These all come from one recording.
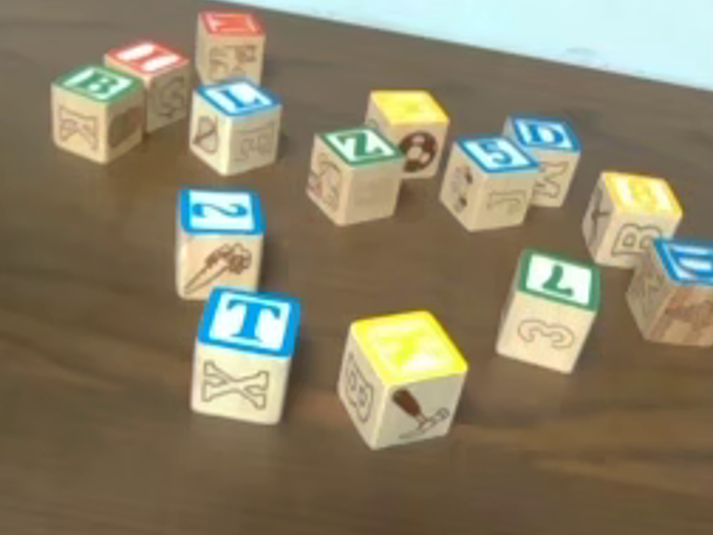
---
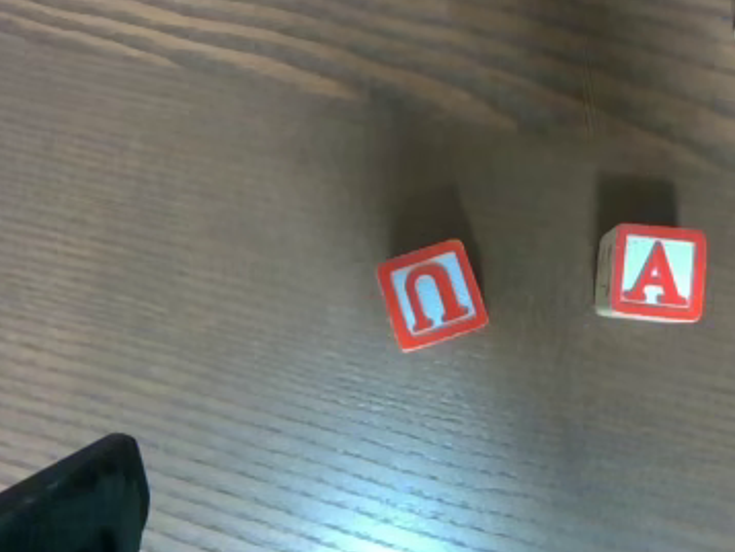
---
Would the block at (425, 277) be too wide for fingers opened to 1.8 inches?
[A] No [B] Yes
A
